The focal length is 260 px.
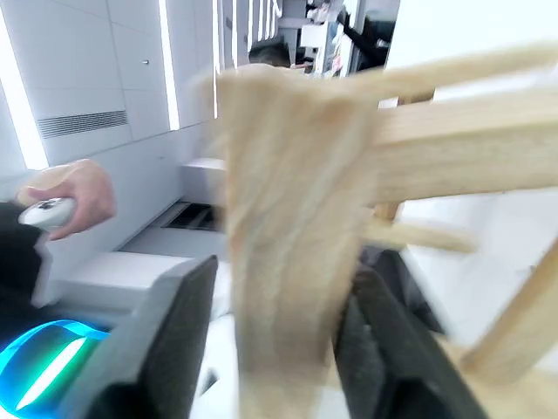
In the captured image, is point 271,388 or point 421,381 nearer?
point 421,381

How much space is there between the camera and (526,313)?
0.095 meters

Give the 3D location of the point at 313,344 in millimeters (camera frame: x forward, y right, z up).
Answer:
(78, 11, -34)

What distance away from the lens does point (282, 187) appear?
6.5 centimetres

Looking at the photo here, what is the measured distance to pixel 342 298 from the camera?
0.072 metres

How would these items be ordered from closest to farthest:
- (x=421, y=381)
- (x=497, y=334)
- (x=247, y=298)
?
1. (x=421, y=381)
2. (x=247, y=298)
3. (x=497, y=334)

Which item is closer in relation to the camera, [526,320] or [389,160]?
[389,160]

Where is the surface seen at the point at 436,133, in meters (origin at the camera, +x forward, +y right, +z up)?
(0.062, 0.038, 0.023)

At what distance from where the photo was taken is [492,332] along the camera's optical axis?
0.349ft

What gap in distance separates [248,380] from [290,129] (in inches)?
3.09

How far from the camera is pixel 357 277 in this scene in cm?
7.3

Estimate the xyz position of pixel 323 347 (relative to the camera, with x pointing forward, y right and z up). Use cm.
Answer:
(7.8, 1.4, -3.5)

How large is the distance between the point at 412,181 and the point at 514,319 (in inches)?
3.11

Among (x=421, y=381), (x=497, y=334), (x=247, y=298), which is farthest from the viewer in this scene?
(x=497, y=334)

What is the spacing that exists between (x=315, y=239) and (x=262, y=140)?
0.028 metres

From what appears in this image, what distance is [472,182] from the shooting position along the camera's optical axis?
67 millimetres

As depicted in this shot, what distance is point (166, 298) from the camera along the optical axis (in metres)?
0.067

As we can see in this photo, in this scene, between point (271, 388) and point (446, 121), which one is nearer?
point (446, 121)

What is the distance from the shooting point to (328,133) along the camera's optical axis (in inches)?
2.39

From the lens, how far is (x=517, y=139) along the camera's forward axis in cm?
6.0
